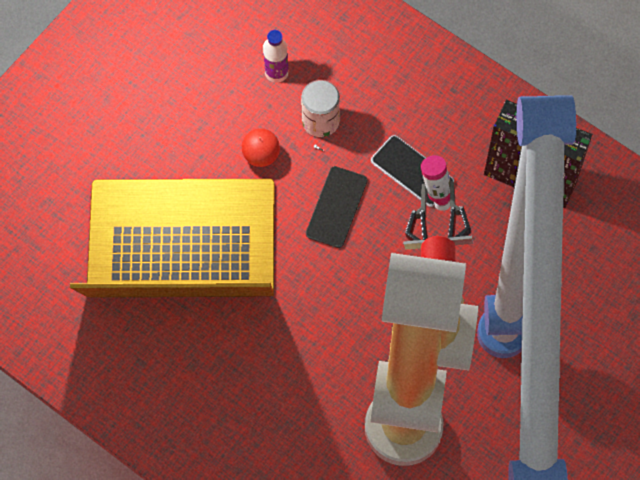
Find the distance between the laptop seen at (180, 238) and the point at (509, 186).
a: 111 centimeters
b: 65 centimeters
b
How far back from the lens is the phone seen at (402, 165)?
a: 229 centimeters
b: 342 centimeters
b
distance from camera to the laptop seen at (180, 238)?
a: 336 centimeters
b: 1207 centimeters
c: 637 centimeters
a
What is the depth value of the can seen at (320, 108)?
a: 336 centimeters
b: 722 centimeters
a
Would you say the bottle seen at (437, 181) lies more than 530 centimeters from where the camera is?
a: Yes
b: No
b
Tell me how far into the scene the point at (509, 186) sits, measured from the camera.
a: 341 centimeters
b: 594 centimeters
a
